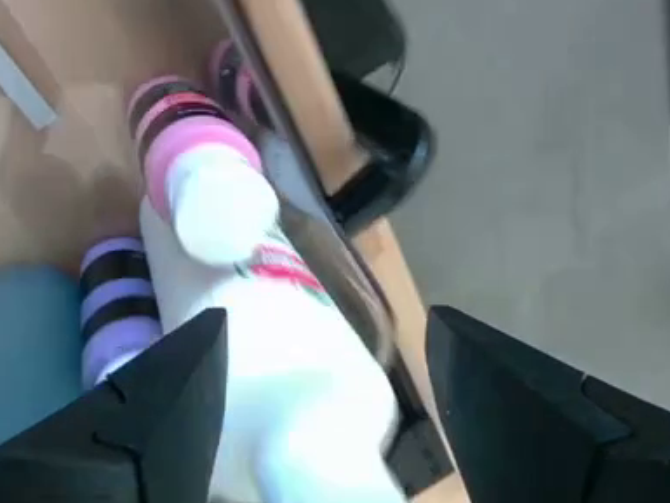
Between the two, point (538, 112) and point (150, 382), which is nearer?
point (150, 382)

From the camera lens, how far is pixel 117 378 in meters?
0.073

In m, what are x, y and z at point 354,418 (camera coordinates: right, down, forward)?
(0.004, 0.035, 0.121)

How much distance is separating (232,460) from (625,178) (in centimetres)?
171.1

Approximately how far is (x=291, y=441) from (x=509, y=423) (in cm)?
5.0

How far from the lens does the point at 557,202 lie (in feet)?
5.088

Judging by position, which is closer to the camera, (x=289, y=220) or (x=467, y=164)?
(x=289, y=220)

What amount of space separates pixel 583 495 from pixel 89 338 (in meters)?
0.159

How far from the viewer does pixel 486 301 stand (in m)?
1.614

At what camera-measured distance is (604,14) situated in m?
1.336

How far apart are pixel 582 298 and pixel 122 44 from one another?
5.847ft

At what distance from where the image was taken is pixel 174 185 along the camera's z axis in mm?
143

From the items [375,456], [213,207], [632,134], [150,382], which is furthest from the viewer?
[632,134]

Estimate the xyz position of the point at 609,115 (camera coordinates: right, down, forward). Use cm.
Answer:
(69.1, -34.5, 148.1)

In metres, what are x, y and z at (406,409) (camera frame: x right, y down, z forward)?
(0.040, 0.090, 0.330)

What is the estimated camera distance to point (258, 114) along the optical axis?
0.731ft

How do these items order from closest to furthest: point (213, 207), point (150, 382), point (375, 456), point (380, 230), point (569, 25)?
point (150, 382), point (375, 456), point (213, 207), point (380, 230), point (569, 25)

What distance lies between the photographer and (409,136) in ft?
0.787

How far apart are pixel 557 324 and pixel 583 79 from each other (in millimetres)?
748

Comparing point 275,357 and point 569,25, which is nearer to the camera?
point 275,357

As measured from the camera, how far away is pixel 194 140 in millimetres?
151

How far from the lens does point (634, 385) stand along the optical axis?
2.101 metres

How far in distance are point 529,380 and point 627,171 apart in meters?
1.716
